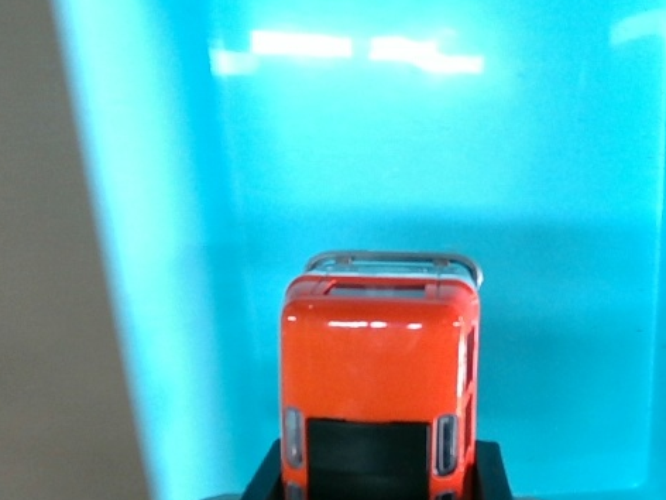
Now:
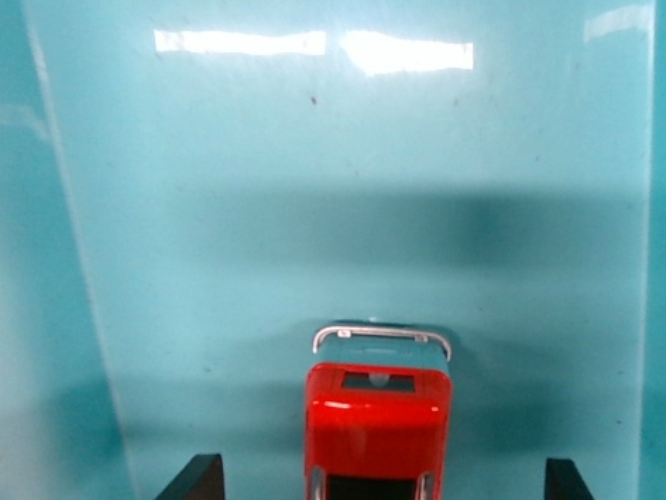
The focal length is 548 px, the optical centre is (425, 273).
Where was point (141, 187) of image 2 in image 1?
[290, 133]
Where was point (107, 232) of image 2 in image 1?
[262, 167]
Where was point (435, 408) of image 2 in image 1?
moved
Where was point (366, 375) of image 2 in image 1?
moved
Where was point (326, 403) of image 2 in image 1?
moved
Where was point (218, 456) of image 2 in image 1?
on the gripper
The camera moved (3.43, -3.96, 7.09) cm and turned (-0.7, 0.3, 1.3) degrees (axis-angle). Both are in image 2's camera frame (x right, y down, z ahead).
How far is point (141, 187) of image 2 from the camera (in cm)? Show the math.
In image 1: (290, 133)
Lens distortion: small
With the camera's turn undone = (290, 133) rotated by (0.7, -0.3, -1.3) degrees = (283, 129)
Parallax in x = 283 - 141 = 142 px
Pixels from centre = 283 - 425 = -142 px
Depth = (focal length × move right - pixels from centre × move ahead) / parallax = (548 × 3.43 - (-142) × 7.09) / 142 = (1879.64 - (-1006.78)) / 142 = 2886.42 / 142 = 20.3 cm
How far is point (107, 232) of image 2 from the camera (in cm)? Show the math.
In image 1: (262, 167)
Lens distortion: small
With the camera's turn undone = (262, 167) rotated by (0.7, -0.3, -1.3) degrees = (256, 164)
Parallax in x = 256 - 107 = 149 px
Pixels from centre = 256 - 425 = -169 px
Depth = (focal length × move right - pixels from centre × move ahead) / parallax = (548 × 3.43 - (-169) × 7.09) / 149 = (1879.64 - (-1198.21)) / 149 = 3077.85 / 149 = 20.7 cm
